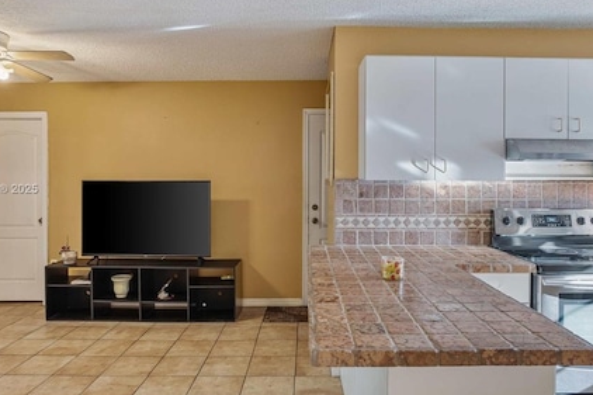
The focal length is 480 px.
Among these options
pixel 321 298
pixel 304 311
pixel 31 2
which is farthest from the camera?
pixel 304 311

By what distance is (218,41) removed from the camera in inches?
139

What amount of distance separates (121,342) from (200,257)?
1.03 metres

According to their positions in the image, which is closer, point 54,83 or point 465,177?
point 465,177

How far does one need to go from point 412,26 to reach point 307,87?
1897mm

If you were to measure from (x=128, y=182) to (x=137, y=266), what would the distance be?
31.7 inches

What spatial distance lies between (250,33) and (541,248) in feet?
8.02

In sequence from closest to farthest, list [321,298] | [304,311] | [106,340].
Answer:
[321,298]
[106,340]
[304,311]

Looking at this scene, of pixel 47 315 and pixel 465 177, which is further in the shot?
pixel 47 315

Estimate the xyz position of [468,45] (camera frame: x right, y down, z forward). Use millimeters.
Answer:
(1159, -1021, 3152)

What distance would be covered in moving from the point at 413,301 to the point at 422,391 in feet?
1.40

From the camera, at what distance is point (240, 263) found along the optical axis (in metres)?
4.91

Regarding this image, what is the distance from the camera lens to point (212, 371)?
3350 millimetres

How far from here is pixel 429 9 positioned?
2.83m

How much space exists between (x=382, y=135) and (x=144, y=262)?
113 inches

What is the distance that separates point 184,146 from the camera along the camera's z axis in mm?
4986

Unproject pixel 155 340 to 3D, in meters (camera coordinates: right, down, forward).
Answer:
(-1.18, 1.20, 4.02)

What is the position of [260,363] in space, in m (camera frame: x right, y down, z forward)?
(-0.26, 1.21, 3.49)

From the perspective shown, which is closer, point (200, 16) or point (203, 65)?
point (200, 16)

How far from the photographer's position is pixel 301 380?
125 inches

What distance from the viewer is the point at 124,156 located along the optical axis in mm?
5039

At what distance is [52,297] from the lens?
4649mm

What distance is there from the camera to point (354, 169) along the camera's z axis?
3170 mm
